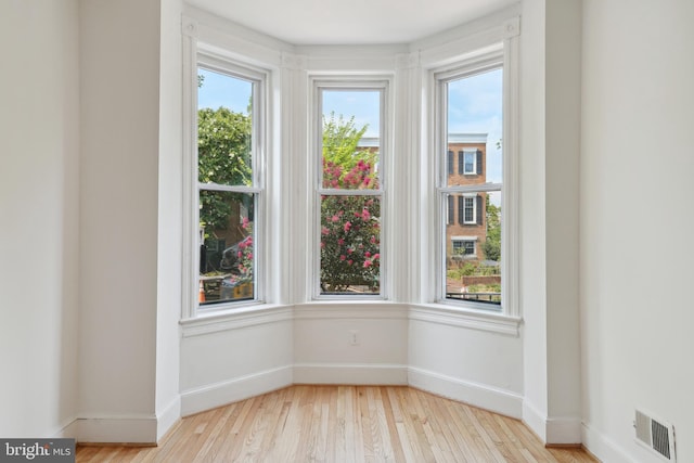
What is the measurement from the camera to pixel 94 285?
2734 millimetres

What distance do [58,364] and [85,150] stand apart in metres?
1.22

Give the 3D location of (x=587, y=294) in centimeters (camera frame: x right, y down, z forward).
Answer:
(137, 36, 266)

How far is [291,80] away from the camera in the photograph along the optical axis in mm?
3768

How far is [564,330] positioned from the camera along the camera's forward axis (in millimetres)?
2736

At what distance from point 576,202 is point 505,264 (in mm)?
688

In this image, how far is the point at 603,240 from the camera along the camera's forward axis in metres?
2.50

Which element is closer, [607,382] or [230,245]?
[607,382]

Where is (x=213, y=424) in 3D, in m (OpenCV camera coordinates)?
(-0.86, 1.24, 3.00)

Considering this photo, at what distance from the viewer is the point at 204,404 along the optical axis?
3.22 m

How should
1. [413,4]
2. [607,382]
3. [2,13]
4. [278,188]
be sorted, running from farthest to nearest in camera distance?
[278,188] → [413,4] → [607,382] → [2,13]

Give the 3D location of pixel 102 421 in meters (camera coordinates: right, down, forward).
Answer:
(-1.43, 1.11, 2.72)

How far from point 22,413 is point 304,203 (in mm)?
2258

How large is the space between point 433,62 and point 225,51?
1.58 meters

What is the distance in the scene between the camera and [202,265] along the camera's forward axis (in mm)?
3420

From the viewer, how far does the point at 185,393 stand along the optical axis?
314 centimetres

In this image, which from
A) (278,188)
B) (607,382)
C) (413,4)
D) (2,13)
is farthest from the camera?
(278,188)

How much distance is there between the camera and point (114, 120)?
274 cm

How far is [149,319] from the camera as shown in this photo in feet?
9.00

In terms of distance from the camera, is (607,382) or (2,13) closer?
(2,13)

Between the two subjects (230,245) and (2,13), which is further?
(230,245)

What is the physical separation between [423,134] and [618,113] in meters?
1.57

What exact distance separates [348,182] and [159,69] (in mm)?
1711
